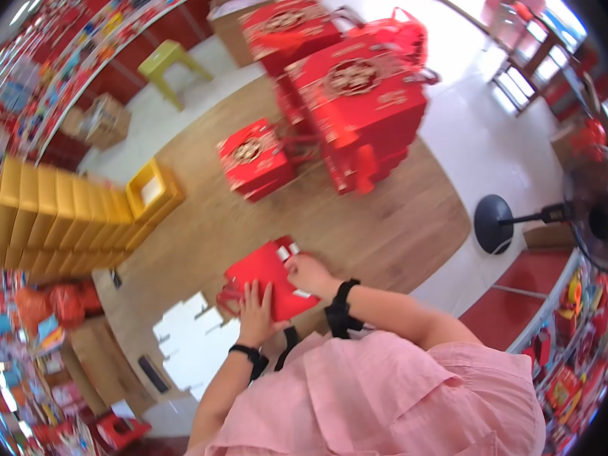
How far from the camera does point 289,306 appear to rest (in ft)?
1.778

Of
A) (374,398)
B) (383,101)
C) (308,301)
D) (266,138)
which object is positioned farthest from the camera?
(308,301)

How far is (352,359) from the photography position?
0.248 meters

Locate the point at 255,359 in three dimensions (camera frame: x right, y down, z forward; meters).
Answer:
(-0.099, 0.283, 0.438)

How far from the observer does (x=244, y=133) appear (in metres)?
0.497

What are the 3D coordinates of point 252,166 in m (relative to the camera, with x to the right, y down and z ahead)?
(-0.111, -0.134, 0.488)

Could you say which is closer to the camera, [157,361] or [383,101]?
[383,101]

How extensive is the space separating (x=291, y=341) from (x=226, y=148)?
19.58 inches

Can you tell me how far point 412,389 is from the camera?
16.2cm

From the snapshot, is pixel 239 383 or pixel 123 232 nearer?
pixel 239 383

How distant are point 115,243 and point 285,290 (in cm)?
52.7

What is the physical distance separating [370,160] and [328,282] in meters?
0.226

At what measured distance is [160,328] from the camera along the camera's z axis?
0.592 metres

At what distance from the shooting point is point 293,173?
59.8 cm

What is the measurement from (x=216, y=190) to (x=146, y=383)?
0.779 m

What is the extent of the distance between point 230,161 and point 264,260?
249 millimetres

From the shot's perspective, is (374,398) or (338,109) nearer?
(374,398)

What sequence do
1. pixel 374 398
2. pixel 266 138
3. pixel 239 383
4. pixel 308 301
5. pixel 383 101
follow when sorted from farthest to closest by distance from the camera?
1. pixel 308 301
2. pixel 266 138
3. pixel 239 383
4. pixel 383 101
5. pixel 374 398

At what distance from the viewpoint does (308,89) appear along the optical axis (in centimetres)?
25.2

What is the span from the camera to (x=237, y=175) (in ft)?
1.612

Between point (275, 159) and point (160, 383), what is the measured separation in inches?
32.54

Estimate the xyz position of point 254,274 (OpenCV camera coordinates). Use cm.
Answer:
(-12.3, 11.6, 56.7)

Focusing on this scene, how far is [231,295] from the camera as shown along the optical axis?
1.911 ft
